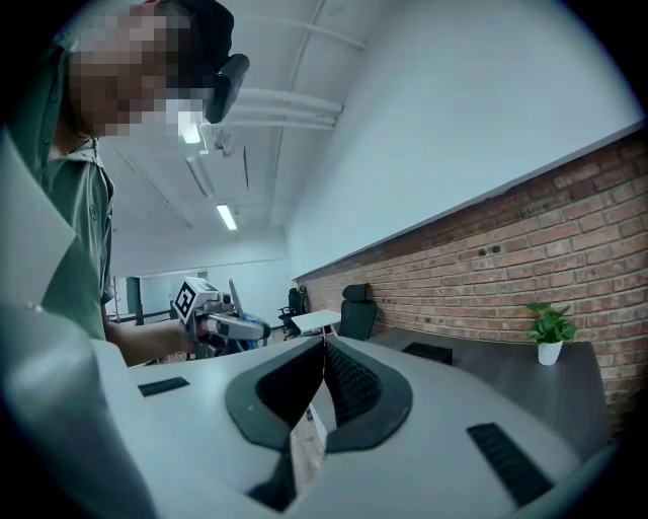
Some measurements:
Which is further into the scene, the point at (268, 230) or the point at (238, 358)? -> The point at (268, 230).
Calculate the distance from the point at (326, 189) to the point at (238, 358). Use feet. -> 5.8ft.
Would the point at (326, 189) be farther from the viewpoint than the point at (301, 306)? Yes or no? -> No.
Give the range difference of the point at (327, 294) relative to the point at (427, 174). Use feet. -> 5.5ft.
